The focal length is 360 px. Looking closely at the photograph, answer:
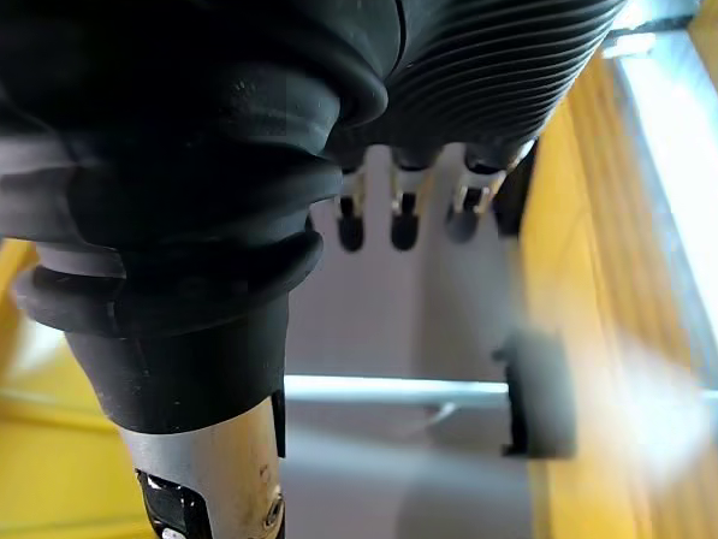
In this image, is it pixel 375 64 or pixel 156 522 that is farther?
pixel 156 522

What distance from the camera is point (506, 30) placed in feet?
0.214

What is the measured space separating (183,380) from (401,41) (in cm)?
7.3

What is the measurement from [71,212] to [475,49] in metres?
0.072

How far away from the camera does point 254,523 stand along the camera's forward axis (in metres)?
0.092

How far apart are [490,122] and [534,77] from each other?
1.5 cm

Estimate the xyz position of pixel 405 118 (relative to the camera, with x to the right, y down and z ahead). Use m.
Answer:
(0.011, -0.037, 0.091)

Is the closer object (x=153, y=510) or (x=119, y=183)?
(x=119, y=183)

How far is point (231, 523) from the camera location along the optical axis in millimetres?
88

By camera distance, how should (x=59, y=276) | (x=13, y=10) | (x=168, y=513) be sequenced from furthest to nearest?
(x=168, y=513)
(x=59, y=276)
(x=13, y=10)

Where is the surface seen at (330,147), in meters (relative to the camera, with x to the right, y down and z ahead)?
(-0.009, -0.037, 0.113)

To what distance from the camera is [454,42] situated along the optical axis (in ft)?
0.219

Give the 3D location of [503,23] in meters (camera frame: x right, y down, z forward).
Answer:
(0.024, -0.042, 0.064)

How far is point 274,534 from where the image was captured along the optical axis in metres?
0.101

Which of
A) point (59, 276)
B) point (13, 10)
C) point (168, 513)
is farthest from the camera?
point (168, 513)

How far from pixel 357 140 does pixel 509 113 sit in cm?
4.0

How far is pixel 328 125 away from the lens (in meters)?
0.066

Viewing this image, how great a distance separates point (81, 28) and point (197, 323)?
0.041m

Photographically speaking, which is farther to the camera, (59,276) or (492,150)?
(492,150)

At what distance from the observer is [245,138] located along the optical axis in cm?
5.6

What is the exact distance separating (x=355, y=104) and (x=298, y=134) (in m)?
0.012

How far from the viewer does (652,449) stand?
0.880 feet

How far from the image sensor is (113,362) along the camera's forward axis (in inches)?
2.55
